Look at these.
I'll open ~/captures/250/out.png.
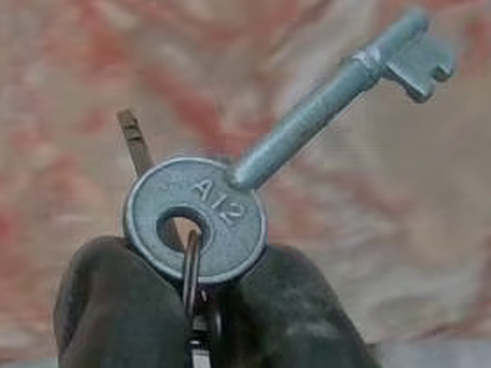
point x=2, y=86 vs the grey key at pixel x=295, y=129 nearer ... the grey key at pixel x=295, y=129
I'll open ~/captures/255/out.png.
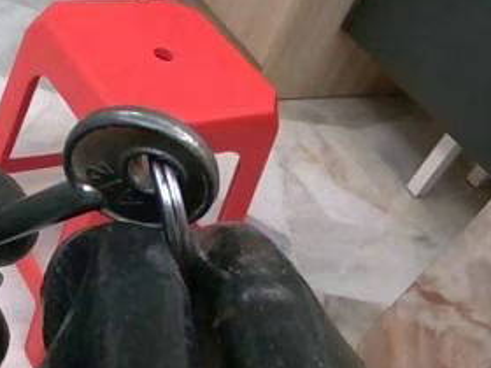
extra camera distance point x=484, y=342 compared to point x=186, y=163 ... 716 millimetres
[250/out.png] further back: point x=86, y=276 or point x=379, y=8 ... point x=379, y=8
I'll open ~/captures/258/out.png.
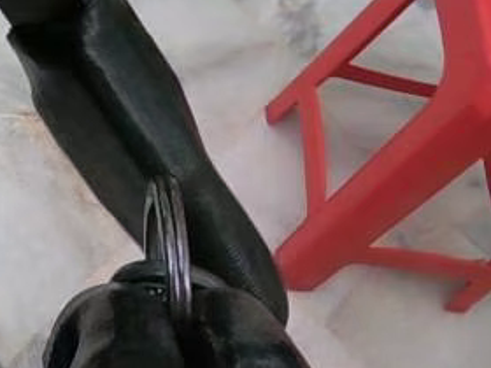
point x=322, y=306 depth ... 1010 millimetres
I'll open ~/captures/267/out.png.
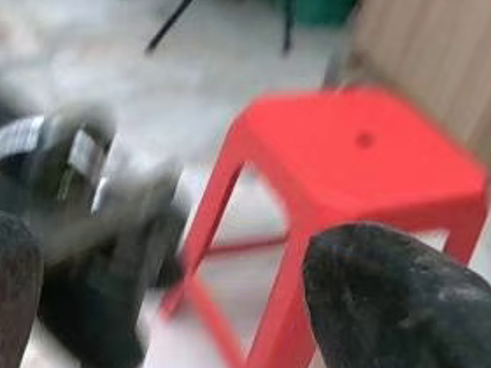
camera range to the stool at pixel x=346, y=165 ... 885 millimetres
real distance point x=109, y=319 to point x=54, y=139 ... 35 millimetres
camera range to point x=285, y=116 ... 948 millimetres
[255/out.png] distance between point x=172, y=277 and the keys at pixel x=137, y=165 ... 15 millimetres
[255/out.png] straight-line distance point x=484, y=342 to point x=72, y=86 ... 554 millimetres
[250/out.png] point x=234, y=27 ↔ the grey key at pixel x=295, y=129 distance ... 389 millimetres
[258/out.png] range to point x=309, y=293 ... 1012 millimetres
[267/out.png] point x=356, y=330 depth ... 87 millimetres
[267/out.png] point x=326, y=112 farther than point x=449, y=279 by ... 903 millimetres
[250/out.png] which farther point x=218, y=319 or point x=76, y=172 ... point x=76, y=172
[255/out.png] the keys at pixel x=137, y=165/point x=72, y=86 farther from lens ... point x=72, y=86
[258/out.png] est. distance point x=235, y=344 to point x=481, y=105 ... 713 millimetres
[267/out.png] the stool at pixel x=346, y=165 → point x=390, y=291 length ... 813 millimetres
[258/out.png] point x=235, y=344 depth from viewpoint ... 72 millimetres
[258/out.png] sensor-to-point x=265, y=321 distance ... 80 millimetres
